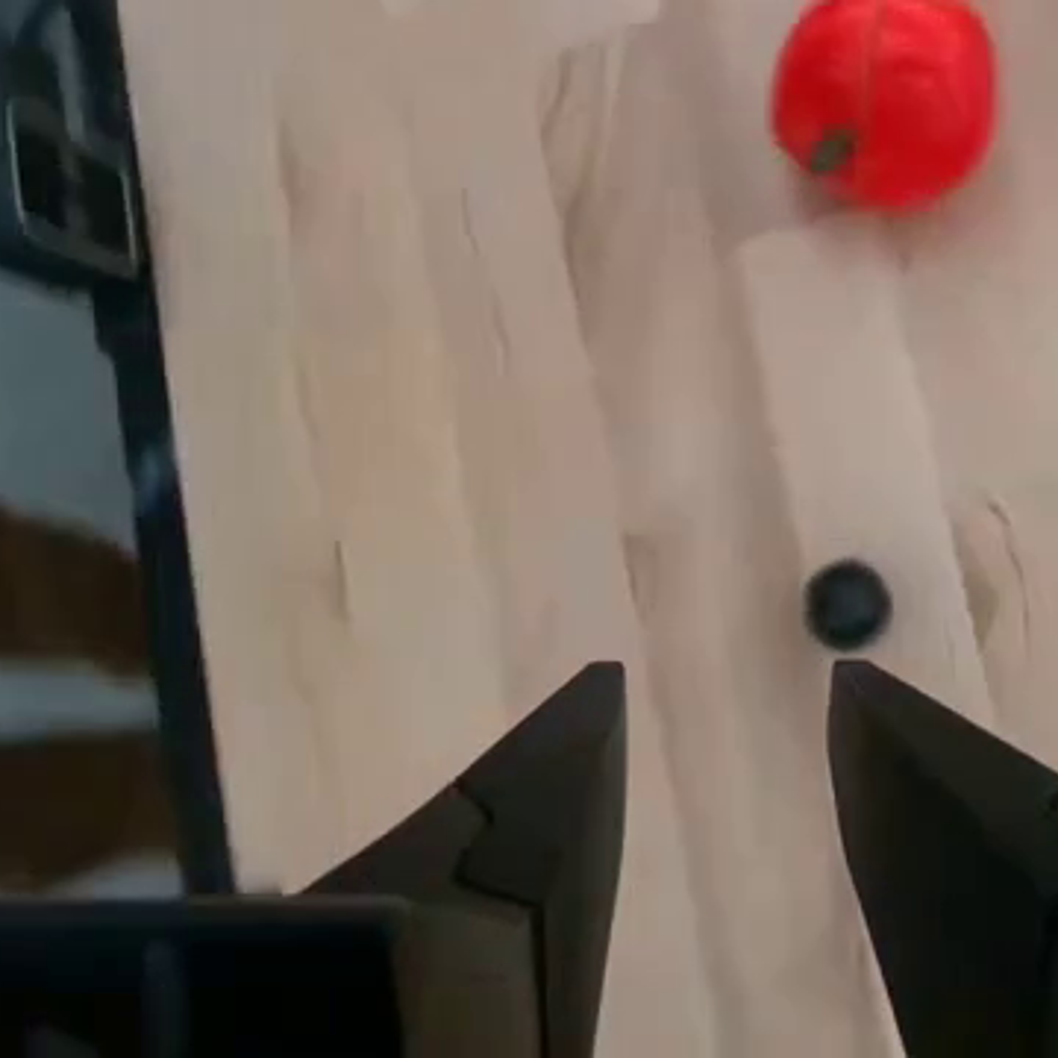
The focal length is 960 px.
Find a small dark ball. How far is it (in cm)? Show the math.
Pixel: (844, 598)
Edge pixels: (815, 636), (877, 573)
Apparent size = √((877 − 815)² + (636 − 573)²) = 88 px
True size ≈ 2.4 cm
Distance from the camera = focal length × true size / apparent size = 960 × 2.4 / 88 = 26.2 cm
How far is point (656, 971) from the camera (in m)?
0.263
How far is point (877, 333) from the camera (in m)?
0.265
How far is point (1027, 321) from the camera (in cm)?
25.6
